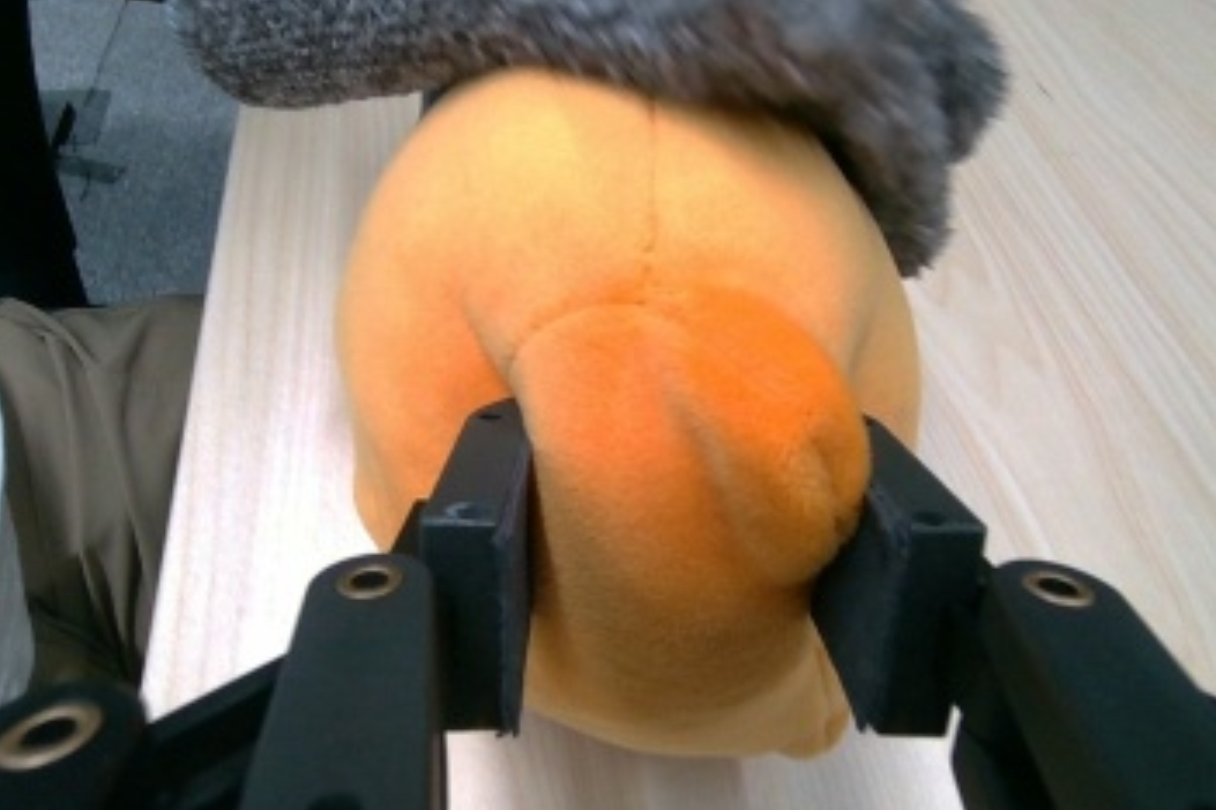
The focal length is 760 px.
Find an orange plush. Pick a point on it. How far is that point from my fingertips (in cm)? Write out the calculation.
Where the fingertips would meet: pixel (651, 445), depth ≈ 11.2 cm
Orange plush: pixel (621, 268), depth ≈ 8.3 cm
Ahead = object depth - fingertip depth = 8.3 - 11.2 = -2.9 cm
Right of the fingertips ≈ -0.6 cm
Down from the fingertips ≈ -2.1 cm
Straight-line distance = sqrt(ahead^2 + right^2 + down^2) = sqrt((-2.9)^2 + (-0.6)^2 + (-2.1)^2) = 3.6 cm
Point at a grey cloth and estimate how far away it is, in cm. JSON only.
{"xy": [864, 60], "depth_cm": 10.7}
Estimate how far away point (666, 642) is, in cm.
8.5
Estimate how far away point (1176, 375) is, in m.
0.247
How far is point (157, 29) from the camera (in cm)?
141.4
